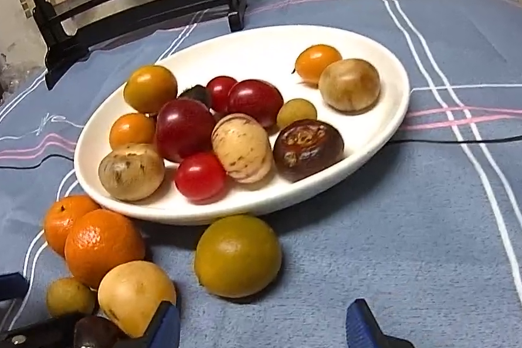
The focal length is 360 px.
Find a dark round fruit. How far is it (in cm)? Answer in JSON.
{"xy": [307, 147], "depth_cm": 19.8}
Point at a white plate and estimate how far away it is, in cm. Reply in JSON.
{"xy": [264, 54], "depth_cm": 32.9}
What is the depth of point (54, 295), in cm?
17.4
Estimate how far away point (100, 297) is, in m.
0.160
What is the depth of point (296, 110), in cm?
22.6
